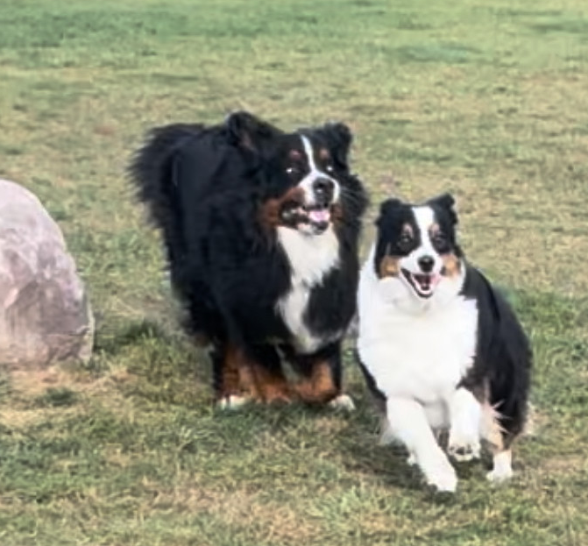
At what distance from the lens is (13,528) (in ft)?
13.7

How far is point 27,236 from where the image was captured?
18.2 ft

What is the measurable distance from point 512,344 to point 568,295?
6.03ft

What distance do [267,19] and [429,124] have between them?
553 centimetres

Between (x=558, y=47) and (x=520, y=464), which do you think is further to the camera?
(x=558, y=47)

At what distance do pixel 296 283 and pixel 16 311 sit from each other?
105cm

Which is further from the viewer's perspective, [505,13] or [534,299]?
[505,13]

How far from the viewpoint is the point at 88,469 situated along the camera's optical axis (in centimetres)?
464

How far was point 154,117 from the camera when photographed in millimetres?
10991

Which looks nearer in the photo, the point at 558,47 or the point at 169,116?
the point at 169,116

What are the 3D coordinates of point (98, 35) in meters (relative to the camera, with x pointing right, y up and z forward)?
(-1.83, 2.22, 14.77)

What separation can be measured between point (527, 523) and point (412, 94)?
791 centimetres

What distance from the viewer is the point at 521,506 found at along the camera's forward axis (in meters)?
4.33

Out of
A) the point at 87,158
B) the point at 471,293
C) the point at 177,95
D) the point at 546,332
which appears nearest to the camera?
the point at 471,293

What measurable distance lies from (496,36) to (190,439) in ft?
35.2

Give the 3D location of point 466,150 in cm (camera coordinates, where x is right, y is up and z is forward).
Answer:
(107, 76, 983)

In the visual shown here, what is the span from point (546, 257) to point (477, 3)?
10.7 metres

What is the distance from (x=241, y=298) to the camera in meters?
5.14

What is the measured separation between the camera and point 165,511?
4.34m

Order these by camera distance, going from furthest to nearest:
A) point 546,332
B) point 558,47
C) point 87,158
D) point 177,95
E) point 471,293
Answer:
point 558,47
point 177,95
point 87,158
point 546,332
point 471,293

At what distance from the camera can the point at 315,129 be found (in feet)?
16.5

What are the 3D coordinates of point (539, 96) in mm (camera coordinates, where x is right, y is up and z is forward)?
(1837, 1319, 11827)

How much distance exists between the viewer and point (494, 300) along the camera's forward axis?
4713 millimetres
